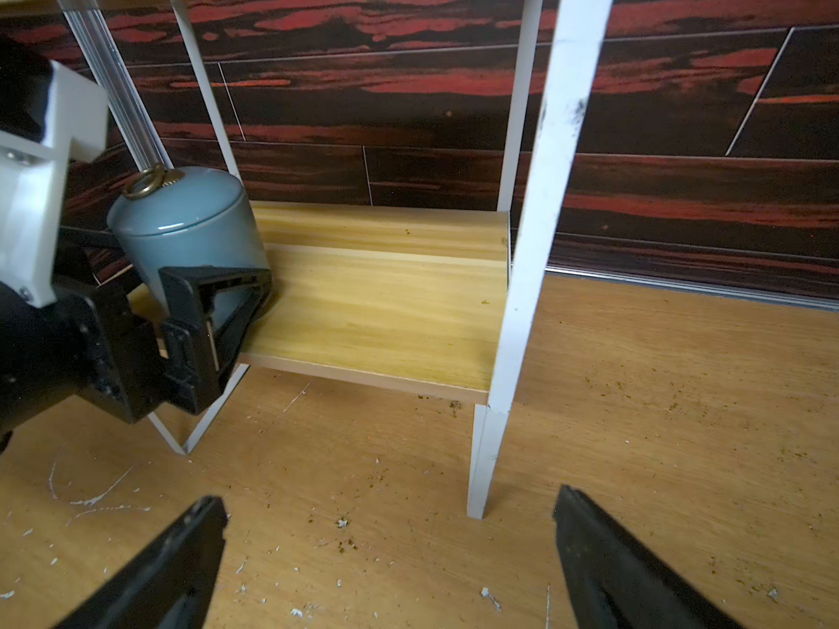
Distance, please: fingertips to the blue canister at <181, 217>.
Approx. 17.4 cm.
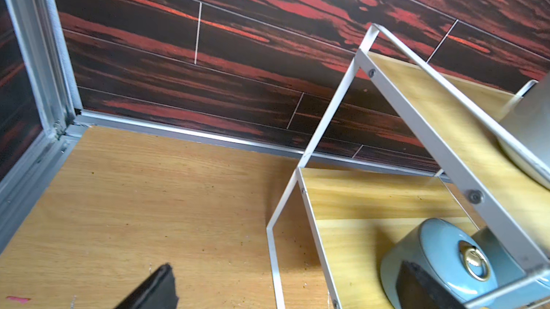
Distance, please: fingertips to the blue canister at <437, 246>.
Approx. 19.3 cm.
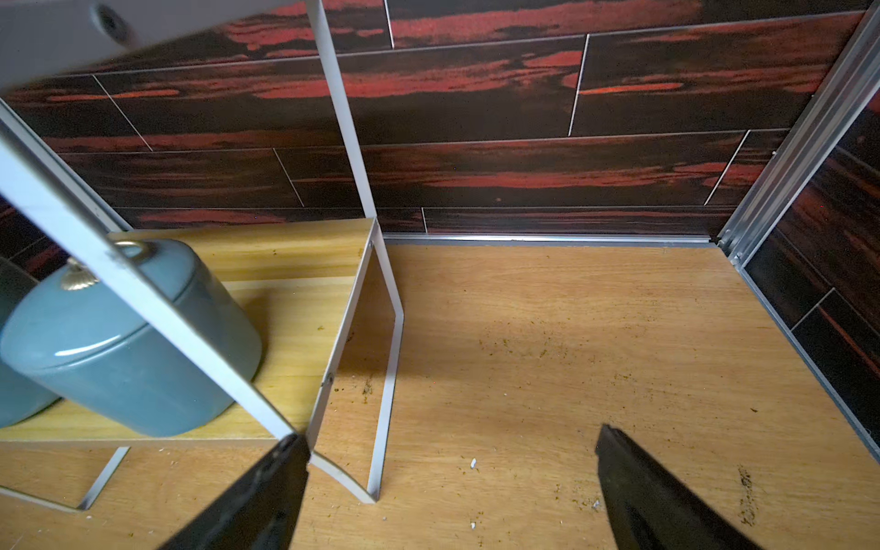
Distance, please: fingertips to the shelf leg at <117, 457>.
Approx. 44.8 cm.
